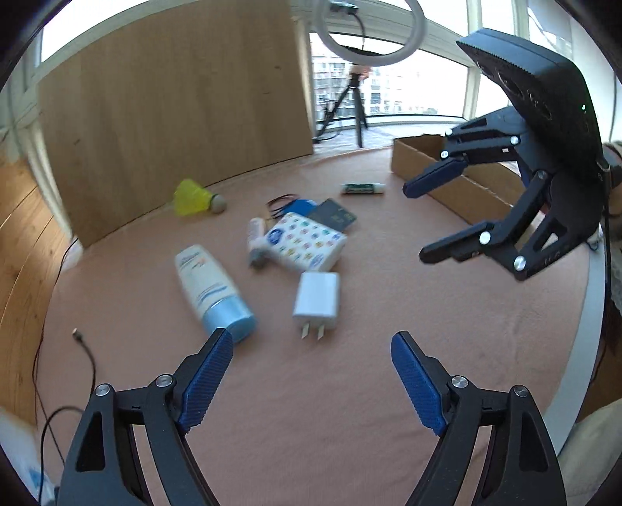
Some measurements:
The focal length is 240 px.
Of the two, the white plug charger and the cardboard box, the farther is the cardboard box.
The span of the white plug charger from edge to edge is 3.6 cm.
From where the picture was taken, the blue cap is about 18.8 cm away.
